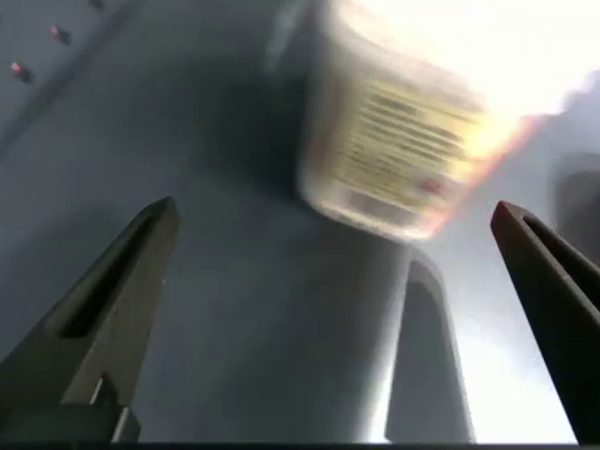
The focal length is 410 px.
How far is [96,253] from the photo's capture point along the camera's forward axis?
0.473 feet

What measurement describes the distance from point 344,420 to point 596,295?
0.078 meters

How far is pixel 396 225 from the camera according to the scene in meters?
0.149

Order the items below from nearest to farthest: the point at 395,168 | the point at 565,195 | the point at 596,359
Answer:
the point at 596,359
the point at 395,168
the point at 565,195

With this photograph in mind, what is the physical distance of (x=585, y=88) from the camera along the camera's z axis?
8.62 inches

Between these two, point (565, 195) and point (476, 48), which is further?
point (565, 195)

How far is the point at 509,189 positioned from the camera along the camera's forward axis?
0.581 ft

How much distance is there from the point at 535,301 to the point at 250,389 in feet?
0.281

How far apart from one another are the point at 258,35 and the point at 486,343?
0.176m

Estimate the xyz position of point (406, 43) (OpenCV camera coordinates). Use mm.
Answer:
(24, -41, 93)

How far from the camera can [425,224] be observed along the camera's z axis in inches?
5.77

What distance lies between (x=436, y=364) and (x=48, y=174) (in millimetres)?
159

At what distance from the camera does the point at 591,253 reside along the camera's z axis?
16.5 centimetres

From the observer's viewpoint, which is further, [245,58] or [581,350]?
[245,58]

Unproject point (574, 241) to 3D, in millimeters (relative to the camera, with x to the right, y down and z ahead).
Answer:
(114, 7, 167)

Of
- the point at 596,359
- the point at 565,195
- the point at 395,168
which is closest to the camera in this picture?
the point at 596,359

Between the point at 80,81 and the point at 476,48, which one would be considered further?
the point at 80,81

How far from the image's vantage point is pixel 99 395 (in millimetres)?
77

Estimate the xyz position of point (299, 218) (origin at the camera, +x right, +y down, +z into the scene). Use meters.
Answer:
(0.000, -0.003, 0.159)

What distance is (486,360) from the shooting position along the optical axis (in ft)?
0.460

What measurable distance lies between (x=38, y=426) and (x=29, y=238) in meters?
0.104

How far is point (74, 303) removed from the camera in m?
0.085

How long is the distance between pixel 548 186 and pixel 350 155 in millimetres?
113
